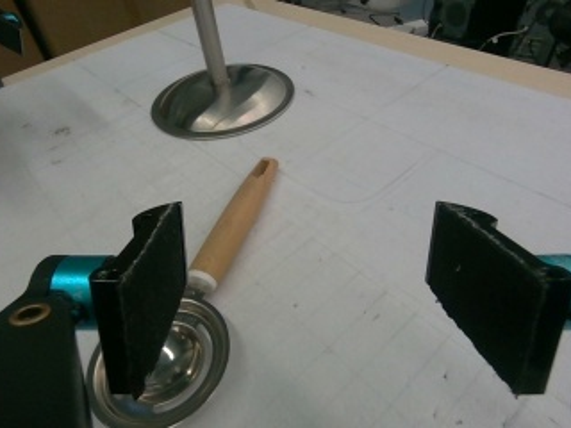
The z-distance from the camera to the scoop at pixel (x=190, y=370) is 18.9 cm.
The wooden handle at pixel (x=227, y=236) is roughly 2.1 cm across.
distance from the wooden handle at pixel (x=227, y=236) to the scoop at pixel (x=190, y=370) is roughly 8.2 cm
